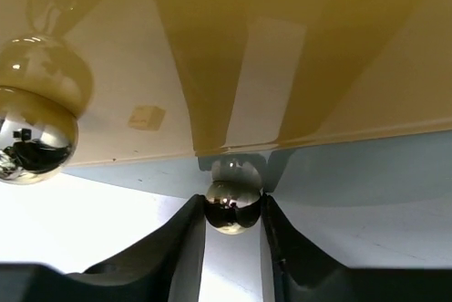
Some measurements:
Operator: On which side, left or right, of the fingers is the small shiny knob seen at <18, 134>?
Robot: left
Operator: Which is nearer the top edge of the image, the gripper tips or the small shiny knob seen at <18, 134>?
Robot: the small shiny knob seen at <18, 134>
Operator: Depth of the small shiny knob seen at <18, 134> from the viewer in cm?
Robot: around 7.8 cm
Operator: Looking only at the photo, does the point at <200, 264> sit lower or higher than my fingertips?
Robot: lower
